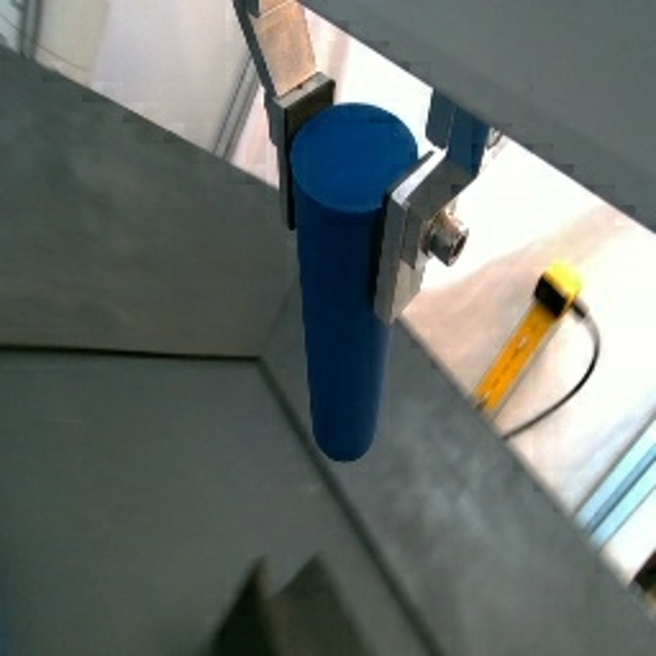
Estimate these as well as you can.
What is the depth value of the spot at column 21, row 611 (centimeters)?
25 centimeters.
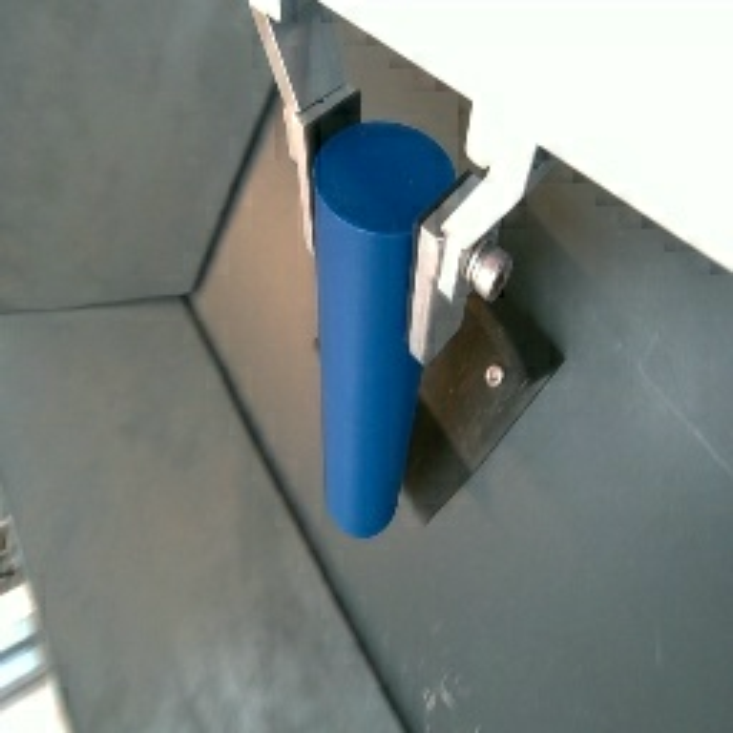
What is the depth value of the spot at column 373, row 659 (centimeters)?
35 centimeters.
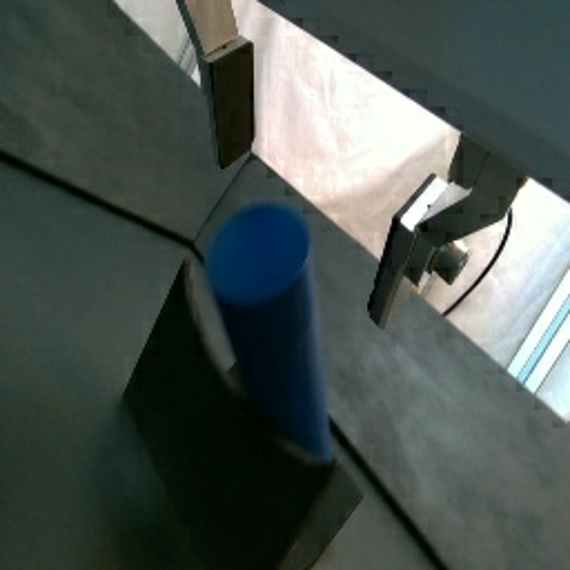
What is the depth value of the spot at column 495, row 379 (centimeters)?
40 centimeters.
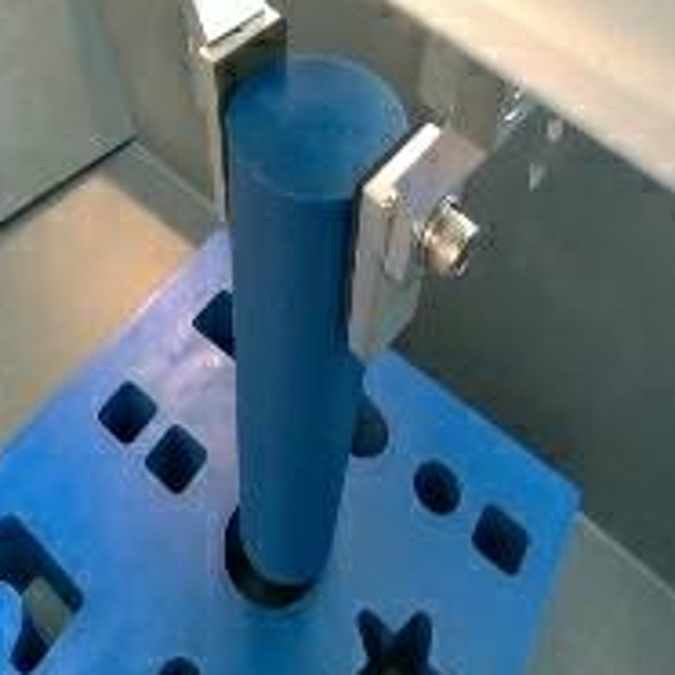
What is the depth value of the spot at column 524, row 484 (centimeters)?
28 centimeters.
